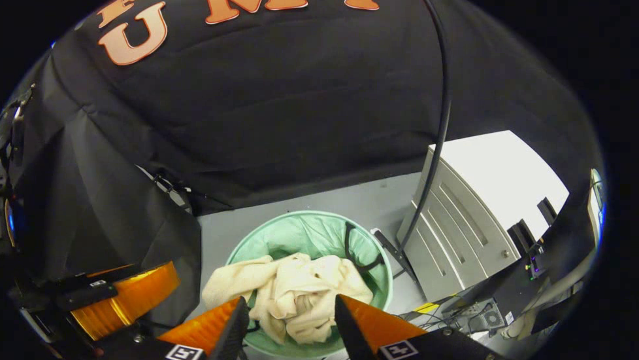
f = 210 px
1. Report the depth value at point column 384, row 117. Answer in centimeters. Digits only.
89.7
2. Point column 396, row 184 is how far from the camera? Answer in centimeters. Digits only.
109.9
3. distance camera point column 210, row 78
Answer in centimeters. Digits only.
61.6
4. From the camera, how far is point column 321, row 112? Answer in centimeters. Digits only.
82.8
5. Need depth of point column 193, row 207 from the camera. Answer in centimeters. Digits only.
99.3
6. Could you estimate how far point column 321, row 156 is from the camera? Answer in centimeters. Digits only.
97.8
7. What's the distance between point column 360, row 206 and point column 384, row 117? Answer in centimeters. Digits only.
50.6
